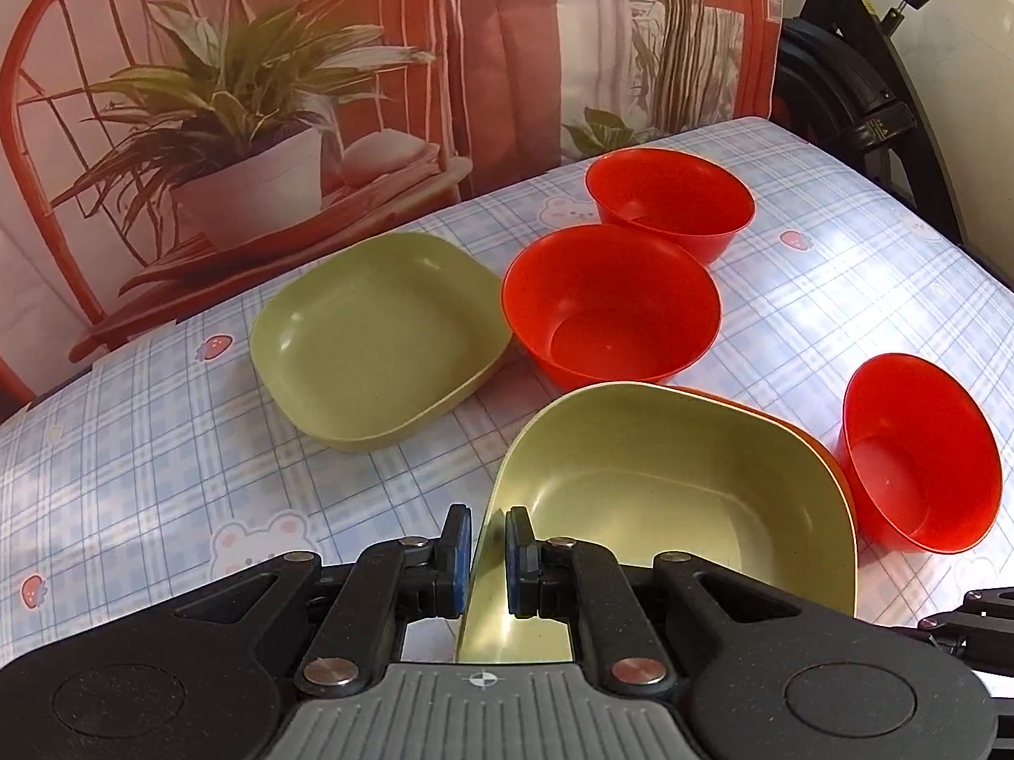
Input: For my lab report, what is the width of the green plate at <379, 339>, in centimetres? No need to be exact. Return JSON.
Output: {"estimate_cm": 14}
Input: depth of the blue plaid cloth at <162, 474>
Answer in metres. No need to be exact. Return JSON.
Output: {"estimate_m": 0.27}
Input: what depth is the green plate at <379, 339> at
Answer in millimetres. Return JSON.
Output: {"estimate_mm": 312}
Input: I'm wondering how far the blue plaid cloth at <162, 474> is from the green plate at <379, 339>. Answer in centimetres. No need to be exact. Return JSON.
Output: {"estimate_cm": 16}
